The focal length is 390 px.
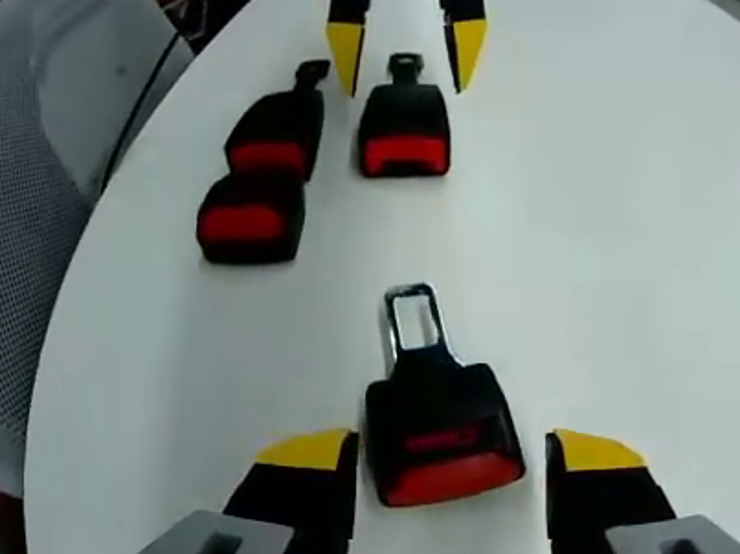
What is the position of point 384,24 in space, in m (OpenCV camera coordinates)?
(0.006, -0.268, 0.354)

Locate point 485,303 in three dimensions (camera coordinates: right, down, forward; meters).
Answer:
(0.053, 0.013, 0.173)

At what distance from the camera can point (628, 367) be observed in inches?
5.71

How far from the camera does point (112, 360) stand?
6.86 inches

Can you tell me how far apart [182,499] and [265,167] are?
17.2cm

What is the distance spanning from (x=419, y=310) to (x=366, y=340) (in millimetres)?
27

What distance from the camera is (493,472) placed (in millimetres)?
109

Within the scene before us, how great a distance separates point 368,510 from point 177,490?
0.085 meters

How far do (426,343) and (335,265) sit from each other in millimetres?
61

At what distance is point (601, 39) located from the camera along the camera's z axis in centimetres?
32.9

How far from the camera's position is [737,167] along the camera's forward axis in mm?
205

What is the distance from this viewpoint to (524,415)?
14.3 cm

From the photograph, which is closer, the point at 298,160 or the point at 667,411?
the point at 667,411

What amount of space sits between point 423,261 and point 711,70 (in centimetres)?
49.1

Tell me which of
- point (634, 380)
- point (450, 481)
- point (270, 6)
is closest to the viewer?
point (450, 481)

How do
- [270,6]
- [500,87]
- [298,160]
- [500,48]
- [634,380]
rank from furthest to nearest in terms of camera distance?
[270,6], [500,48], [500,87], [298,160], [634,380]

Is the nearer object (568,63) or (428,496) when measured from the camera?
(428,496)

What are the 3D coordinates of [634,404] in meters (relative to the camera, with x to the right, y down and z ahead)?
(0.113, 0.060, 0.136)

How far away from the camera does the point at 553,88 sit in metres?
0.267

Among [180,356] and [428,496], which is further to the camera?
[180,356]

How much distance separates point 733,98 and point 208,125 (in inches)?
21.81

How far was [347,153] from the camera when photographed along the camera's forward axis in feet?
0.778

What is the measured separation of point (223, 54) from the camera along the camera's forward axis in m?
0.357
